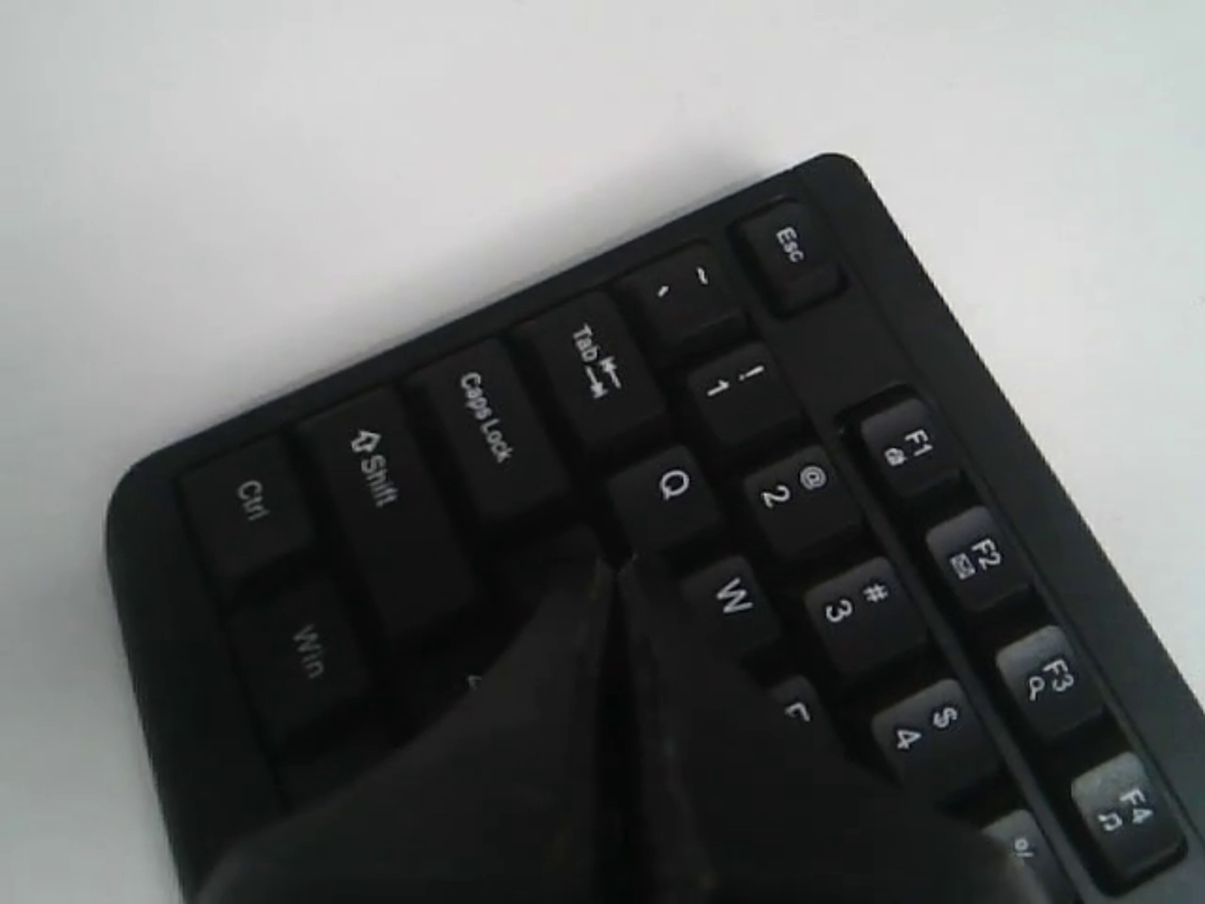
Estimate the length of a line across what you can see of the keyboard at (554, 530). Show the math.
True size ≈ 15.0 cm
Edges: (108, 530), (1087, 530)
Apparent size = 1087 − 108 = 979 px
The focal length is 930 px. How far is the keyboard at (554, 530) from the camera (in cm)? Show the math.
Depth = focal length × true size / apparent size = 930 × 15.0 / 979 = 14.2 cm
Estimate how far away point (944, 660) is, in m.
0.14
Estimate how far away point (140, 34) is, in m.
0.18
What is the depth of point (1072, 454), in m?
0.16
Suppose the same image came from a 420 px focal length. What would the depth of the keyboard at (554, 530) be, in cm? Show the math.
Depth = focal length × true size / apparent size = 420 × 15.0 / 979 = 6.4 cm
